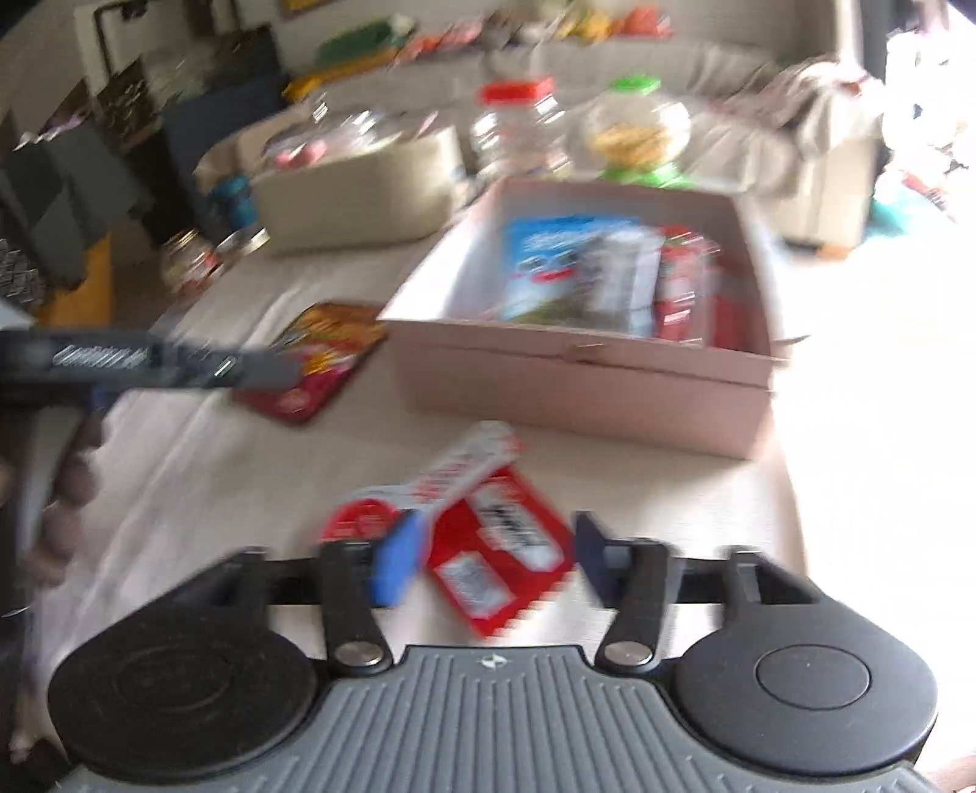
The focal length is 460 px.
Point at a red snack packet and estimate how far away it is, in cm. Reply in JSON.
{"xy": [499, 549], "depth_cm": 19.0}
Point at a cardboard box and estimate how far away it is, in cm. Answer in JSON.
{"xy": [581, 381], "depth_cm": 21.6}
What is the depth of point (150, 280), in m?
2.166
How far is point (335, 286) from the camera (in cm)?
39.8
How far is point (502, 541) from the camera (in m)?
0.192
